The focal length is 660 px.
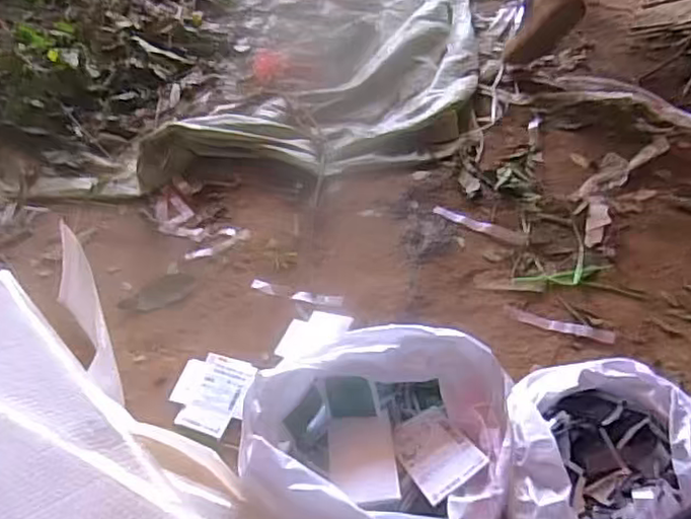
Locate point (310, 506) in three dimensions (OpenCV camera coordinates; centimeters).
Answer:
(-3.6, 25.1, 66.7)

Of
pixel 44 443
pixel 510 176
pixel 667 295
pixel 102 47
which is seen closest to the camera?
pixel 44 443

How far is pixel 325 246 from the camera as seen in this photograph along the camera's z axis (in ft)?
4.064

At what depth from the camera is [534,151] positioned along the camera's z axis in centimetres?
133.0

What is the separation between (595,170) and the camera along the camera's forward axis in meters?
1.264

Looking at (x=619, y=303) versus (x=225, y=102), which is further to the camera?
(x=225, y=102)

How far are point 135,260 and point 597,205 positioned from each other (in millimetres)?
878

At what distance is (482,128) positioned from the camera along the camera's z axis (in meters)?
1.372

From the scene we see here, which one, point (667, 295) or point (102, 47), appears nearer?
point (667, 295)

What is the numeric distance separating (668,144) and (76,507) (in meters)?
1.179

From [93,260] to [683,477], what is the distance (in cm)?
103.3

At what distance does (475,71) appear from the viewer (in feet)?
4.900

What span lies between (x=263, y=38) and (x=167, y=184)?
575 mm

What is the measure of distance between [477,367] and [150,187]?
2.941 ft

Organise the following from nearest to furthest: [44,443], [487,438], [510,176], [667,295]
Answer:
[487,438] < [44,443] < [667,295] < [510,176]

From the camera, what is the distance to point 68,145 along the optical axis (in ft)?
4.861

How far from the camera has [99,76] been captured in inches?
61.92

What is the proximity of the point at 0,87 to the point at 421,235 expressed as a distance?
1.069 metres

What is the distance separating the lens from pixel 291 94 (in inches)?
60.15

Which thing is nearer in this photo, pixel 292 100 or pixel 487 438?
pixel 487 438

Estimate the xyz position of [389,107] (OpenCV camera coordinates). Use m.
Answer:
(0.098, -0.336, 1.457)

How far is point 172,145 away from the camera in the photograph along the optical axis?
1.403 m

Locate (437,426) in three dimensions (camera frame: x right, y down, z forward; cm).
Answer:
(10.8, 19.6, 77.2)
